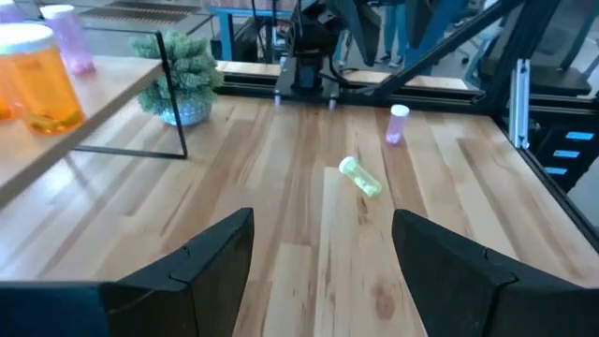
Q1. How much distance separates the camera from the spot at (346, 104)?
A1. 0.603m.

Q2. Camera-to-spot at (253, 175) range?
A2. Looks like 0.429m.

Q3. How much is the distance from the spot at (346, 104) to the spot at (367, 109)?
A3. Roughly 0.042m in a straight line.

Q4. What depth would a depth sensor at the camera report for the spot at (367, 109)?
A4. The depth is 0.592m.

Q5. Estimate depth: the spot at (211, 131).
A5. 0.512m from the camera.

